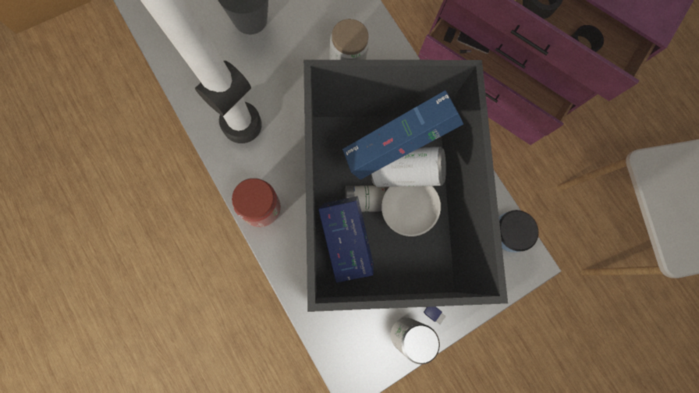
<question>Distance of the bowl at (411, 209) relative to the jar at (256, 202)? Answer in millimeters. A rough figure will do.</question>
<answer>About 284 millimetres, straight-line.</answer>
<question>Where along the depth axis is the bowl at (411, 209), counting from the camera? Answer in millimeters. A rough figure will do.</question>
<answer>It's 769 millimetres away.</answer>
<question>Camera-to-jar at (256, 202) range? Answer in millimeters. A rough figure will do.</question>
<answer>The camera is 746 millimetres from the jar at (256, 202).</answer>
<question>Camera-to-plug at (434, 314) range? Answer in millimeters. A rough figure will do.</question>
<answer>Estimated at 818 millimetres.</answer>
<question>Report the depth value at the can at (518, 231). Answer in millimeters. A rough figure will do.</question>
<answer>Its depth is about 838 millimetres.</answer>
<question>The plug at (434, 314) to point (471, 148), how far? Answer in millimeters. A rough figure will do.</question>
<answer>Around 333 millimetres, point to point.</answer>
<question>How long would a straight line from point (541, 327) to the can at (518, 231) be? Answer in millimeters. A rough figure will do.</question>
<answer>roughly 1114 millimetres</answer>
